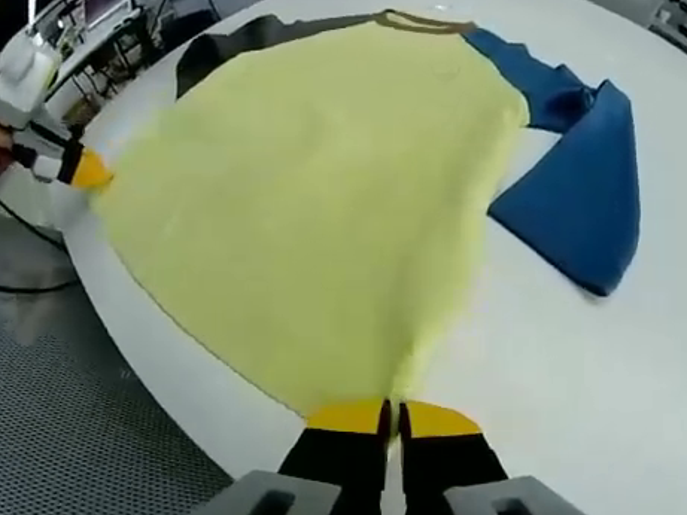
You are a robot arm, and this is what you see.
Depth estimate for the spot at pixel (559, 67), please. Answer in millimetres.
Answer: 232 millimetres.
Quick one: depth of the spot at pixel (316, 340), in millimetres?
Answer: 148 millimetres.
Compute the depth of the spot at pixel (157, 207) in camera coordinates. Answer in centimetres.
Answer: 21.9 centimetres.
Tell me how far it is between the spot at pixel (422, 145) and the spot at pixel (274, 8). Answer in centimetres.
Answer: 55.3 centimetres.
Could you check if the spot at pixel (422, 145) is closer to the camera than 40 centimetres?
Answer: Yes.
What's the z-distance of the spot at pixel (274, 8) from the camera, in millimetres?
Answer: 480 millimetres.
